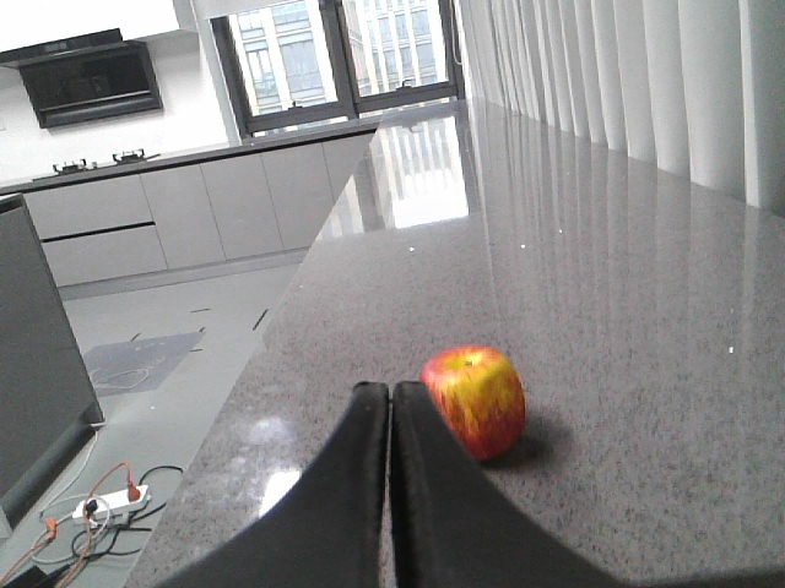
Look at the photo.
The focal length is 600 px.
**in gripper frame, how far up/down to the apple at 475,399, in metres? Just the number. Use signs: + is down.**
+0.144

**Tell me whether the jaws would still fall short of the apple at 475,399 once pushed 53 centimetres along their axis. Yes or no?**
No

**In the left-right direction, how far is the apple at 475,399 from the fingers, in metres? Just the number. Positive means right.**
+0.057

